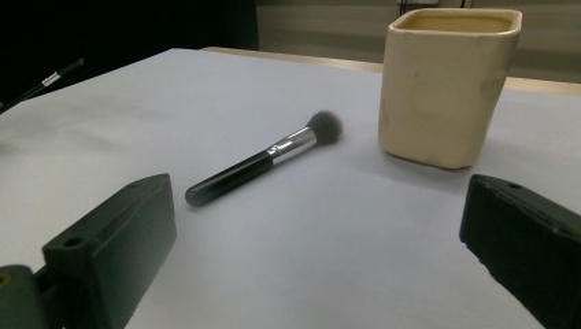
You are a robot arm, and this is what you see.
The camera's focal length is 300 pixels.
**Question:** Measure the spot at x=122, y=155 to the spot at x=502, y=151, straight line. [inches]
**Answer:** 14.6

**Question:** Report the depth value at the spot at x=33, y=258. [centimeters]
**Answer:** 21.2

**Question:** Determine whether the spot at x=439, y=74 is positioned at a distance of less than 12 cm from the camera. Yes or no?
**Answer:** No.

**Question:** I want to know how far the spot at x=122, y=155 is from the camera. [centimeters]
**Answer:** 31.5

